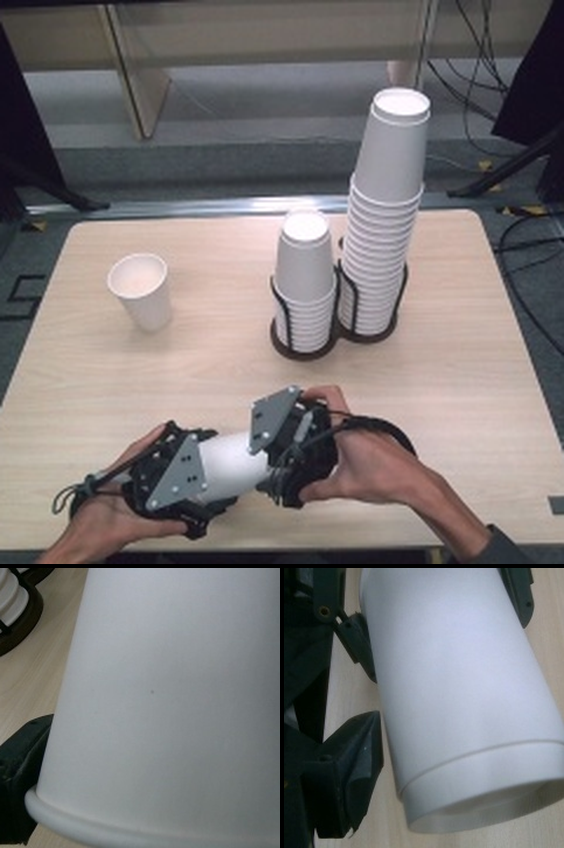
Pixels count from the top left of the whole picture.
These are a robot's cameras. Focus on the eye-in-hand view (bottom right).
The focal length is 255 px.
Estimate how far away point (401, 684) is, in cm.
8.5
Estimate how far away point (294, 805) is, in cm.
5.6
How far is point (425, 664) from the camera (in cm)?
7.5
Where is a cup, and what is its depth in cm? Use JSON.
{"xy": [464, 701], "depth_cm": 6.9}
